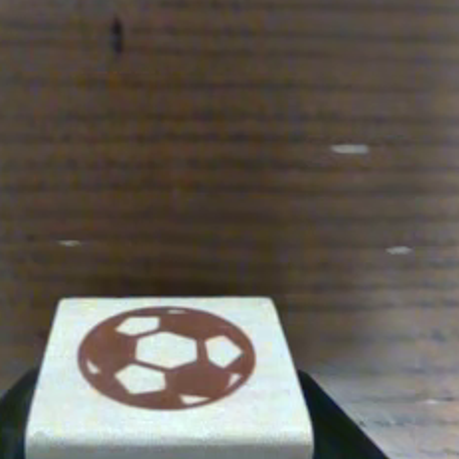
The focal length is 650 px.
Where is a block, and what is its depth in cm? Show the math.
Pixel: (167, 434)
Opposite edges: (30, 415), (306, 415)
Apparent size = 306 - 30 = 276 px
Actual size: about 3.1 cm
Depth = focal length * actual size / apparent size = 650 * 3.1 / 276 = 7.3 cm
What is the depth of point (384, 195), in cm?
9.8
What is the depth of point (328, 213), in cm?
9.8
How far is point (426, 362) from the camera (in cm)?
10.3
